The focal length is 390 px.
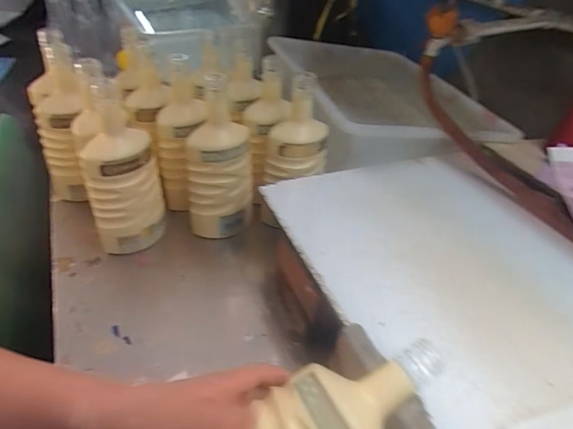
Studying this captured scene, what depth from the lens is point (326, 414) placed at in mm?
276

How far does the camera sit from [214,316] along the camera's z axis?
0.520 meters

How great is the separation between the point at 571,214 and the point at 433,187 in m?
0.186

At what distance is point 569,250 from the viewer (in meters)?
0.496

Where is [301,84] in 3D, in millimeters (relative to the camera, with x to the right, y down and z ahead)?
(20, -179, 533)

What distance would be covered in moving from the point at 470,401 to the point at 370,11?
34.62 inches

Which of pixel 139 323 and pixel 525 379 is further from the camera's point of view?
pixel 139 323

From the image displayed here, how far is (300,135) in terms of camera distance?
1.815 ft

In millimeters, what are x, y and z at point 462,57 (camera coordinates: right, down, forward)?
(365, -325, 804)

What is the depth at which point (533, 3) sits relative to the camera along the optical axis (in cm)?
73.2

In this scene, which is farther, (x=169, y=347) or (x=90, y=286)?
(x=90, y=286)

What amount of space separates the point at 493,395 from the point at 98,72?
57.3cm

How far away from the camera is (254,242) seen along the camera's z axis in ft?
2.189

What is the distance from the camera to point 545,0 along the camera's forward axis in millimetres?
722

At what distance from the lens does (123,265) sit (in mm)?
566

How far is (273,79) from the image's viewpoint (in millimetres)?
599

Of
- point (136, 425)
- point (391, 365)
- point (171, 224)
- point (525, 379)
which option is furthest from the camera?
point (171, 224)

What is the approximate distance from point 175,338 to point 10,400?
20.1 cm

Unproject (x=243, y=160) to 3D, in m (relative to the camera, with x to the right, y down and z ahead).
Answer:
(-0.062, -0.079, 0.558)

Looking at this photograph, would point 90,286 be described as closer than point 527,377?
No

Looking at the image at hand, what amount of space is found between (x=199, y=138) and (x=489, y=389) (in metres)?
0.438

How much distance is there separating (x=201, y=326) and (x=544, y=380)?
14.94 inches

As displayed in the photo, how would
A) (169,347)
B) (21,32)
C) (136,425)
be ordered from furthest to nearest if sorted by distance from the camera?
(21,32) > (169,347) > (136,425)
